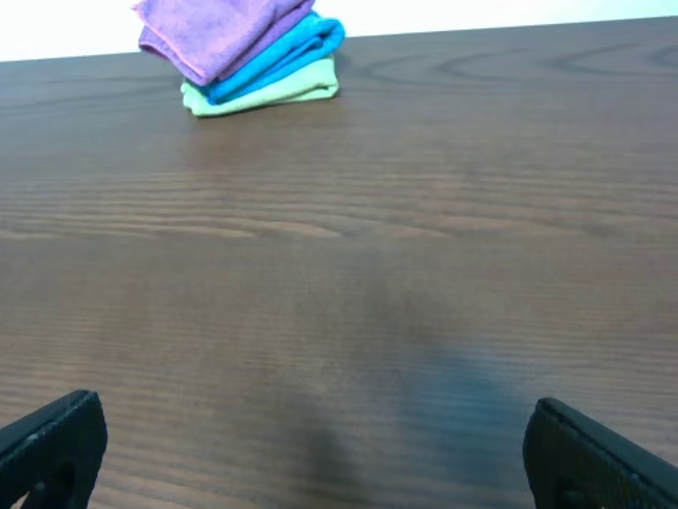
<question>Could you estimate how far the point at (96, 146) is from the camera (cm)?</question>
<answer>42.8 centimetres, roughly.</answer>
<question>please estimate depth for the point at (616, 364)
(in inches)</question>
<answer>9.6 inches or so.</answer>
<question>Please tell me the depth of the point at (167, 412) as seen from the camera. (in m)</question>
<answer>It's about 0.238 metres away.</answer>
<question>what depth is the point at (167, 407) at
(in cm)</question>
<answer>The camera is 24.0 centimetres from the point at (167, 407).</answer>
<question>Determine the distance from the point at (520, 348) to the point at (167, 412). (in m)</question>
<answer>I get 0.192 metres.</answer>
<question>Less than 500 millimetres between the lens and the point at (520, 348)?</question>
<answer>yes</answer>
